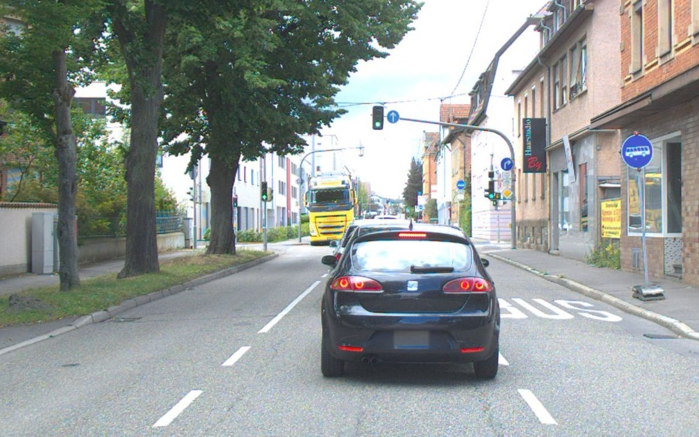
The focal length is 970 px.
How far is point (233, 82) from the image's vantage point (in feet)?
105

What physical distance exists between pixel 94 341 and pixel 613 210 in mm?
17632

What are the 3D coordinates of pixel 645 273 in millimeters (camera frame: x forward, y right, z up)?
(23382, 7231, -1272)

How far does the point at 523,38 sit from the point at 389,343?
53.4 meters

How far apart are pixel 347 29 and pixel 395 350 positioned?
23620mm

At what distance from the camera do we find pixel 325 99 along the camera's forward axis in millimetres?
38281

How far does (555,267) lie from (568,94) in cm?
712

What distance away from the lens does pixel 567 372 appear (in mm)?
9957

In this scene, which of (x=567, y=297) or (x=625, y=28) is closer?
(x=567, y=297)

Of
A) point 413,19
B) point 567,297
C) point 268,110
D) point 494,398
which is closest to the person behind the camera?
point 494,398

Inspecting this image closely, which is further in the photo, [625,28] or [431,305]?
[625,28]

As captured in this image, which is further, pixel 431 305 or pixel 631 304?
pixel 631 304

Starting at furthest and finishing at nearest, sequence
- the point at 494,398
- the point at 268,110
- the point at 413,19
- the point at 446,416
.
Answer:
the point at 413,19 > the point at 268,110 > the point at 494,398 > the point at 446,416

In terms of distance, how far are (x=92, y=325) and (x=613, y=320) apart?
826 centimetres

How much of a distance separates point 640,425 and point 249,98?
96.0ft

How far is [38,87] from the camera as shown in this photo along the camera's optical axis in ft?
63.4

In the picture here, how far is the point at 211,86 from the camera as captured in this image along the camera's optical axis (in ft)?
110

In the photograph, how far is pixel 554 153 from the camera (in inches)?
1421

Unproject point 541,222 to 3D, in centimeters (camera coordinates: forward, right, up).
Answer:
(3899, 779, -15)

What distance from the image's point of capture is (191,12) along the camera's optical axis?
2367cm

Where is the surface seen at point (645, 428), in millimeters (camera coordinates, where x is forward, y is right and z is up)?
(7211, 2235, -1515)

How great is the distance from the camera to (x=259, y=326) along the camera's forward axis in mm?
14620

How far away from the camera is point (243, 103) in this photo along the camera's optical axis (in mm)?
32184
